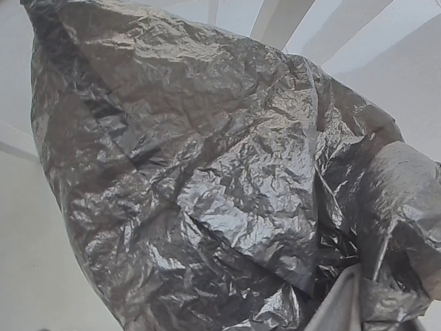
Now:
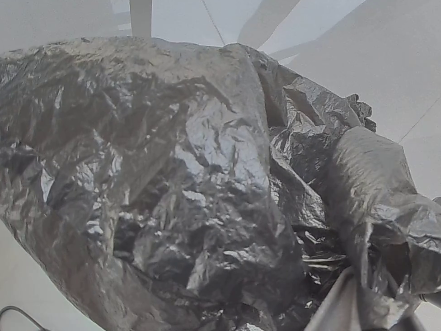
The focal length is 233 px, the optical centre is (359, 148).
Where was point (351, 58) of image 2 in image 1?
[415, 105]
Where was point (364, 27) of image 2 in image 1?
[426, 73]
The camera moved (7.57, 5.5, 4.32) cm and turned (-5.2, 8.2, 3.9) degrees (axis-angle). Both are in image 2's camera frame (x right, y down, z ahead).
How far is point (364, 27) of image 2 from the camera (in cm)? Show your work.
In image 1: (426, 73)
Lens distortion: too large to triangulate
Estimated depth ≈ 66.3 cm
